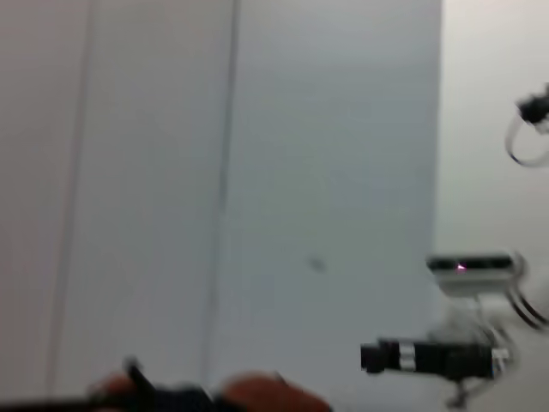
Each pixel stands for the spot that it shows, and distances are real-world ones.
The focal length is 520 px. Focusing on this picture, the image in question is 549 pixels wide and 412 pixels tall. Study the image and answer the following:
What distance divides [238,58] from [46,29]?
21.31 inches

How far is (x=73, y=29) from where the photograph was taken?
2.140 ft

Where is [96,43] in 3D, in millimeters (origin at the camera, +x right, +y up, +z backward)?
(-226, 217, -691)

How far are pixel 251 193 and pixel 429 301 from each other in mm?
394

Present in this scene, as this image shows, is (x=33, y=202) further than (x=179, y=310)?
No

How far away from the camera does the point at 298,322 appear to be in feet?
3.210

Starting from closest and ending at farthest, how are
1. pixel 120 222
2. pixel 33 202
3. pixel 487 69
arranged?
1. pixel 33 202
2. pixel 120 222
3. pixel 487 69

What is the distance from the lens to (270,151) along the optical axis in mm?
1056

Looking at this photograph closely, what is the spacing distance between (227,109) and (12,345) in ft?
1.997

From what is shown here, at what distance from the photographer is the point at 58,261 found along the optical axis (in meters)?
0.634

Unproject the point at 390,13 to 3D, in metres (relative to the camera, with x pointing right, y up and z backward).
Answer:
(0.234, 0.375, -1.013)

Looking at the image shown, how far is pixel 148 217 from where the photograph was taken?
0.801 metres

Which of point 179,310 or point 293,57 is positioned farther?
point 293,57

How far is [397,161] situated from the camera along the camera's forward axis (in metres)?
0.963

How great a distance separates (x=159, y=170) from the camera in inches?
32.64

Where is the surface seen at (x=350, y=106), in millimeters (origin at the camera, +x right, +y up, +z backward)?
(157, 196, -1011)

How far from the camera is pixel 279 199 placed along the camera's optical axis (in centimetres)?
103.3

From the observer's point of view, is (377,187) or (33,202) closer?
(33,202)

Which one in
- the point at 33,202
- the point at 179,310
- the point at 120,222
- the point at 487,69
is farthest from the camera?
the point at 487,69

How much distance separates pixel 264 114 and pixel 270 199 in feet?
0.591

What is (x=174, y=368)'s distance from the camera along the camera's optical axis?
2.866 ft

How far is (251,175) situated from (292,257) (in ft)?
0.624

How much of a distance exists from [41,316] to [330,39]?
74.6 centimetres
